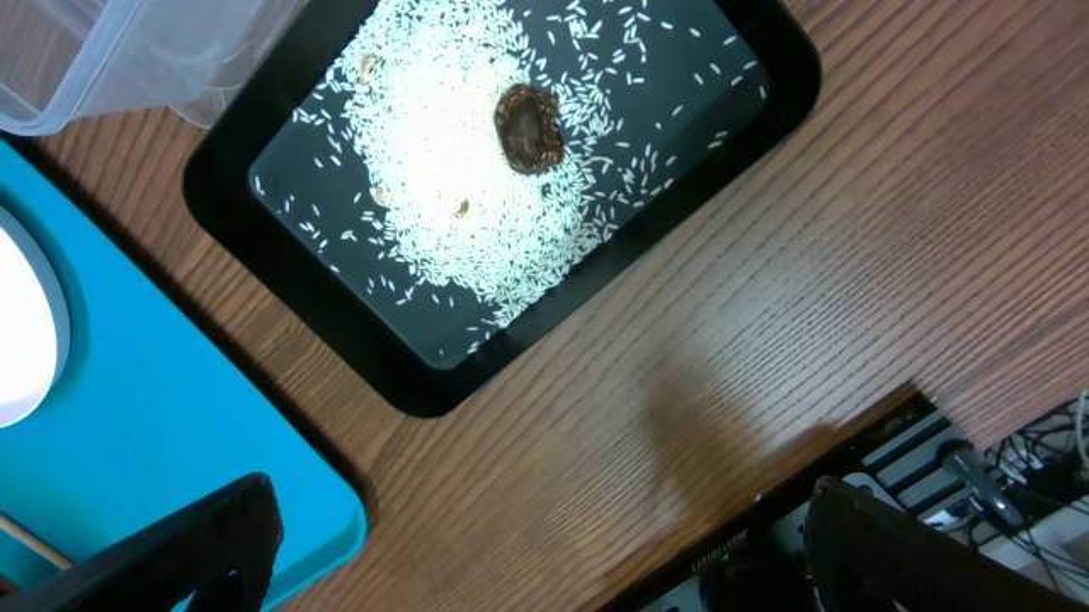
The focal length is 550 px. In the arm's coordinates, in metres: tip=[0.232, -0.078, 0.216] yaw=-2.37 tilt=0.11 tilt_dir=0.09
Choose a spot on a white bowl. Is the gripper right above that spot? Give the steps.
White bowl: pixel (36, 330)
Spot straight below the gripper: (576, 224)
Gap right in the picture ≈ -0.347 m
Gap up in the picture ≈ -0.077 m
Picture right, in the arm's axes = (cos(yaw), sin(yaw)) = (cos(-2.37), sin(-2.37)) = (-0.717, -0.697)
Picture up, in the arm's axes = (-sin(yaw), cos(yaw)) = (0.697, -0.717)
Move = gap right * picture right + gap up * picture up = -0.347 * (-0.717, -0.697) + (-0.077) * (0.697, -0.717) = (0.195, 0.297) m
New position = tip + move = (0.232, -0.078) + (0.195, 0.297) = (0.427, 0.219) m
Distance to move = sqrt(0.195^2 + 0.297^2) = 0.355 m
Lined up (within 0.02 m)? 0.355 >= 0.02, so no
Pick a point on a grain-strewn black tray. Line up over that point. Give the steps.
Grain-strewn black tray: pixel (402, 339)
Spot straight below the gripper: (576, 224)
Gap right in the picture ≈ -0.105 m
Gap up in the picture ≈ -0.075 m
Picture right, in the arm's axes = (cos(yaw), sin(yaw)) = (cos(-2.37), sin(-2.37)) = (-0.717, -0.697)
Picture up, in the arm's axes = (-sin(yaw), cos(yaw)) = (0.697, -0.717)
Move = gap right * picture right + gap up * picture up = -0.105 * (-0.717, -0.697) + (-0.075) * (0.697, -0.717) = (0.023, 0.127) m
New position = tip + move = (0.232, -0.078) + (0.023, 0.127) = (0.255, 0.049) m
Distance to move = sqrt(0.023^2 + 0.127^2) = 0.129 m
Lined up already (within 0.02 m)? 0.129 >= 0.02, so no
